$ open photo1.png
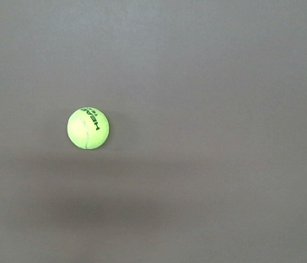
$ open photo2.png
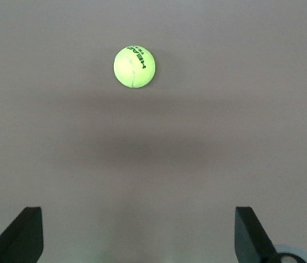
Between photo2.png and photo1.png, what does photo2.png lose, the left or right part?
right

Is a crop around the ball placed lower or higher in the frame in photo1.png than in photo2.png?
lower

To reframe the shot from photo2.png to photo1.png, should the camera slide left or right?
right

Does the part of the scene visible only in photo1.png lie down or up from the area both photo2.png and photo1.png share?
up

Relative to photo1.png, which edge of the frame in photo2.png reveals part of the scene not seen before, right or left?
left

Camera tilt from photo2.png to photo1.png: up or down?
up

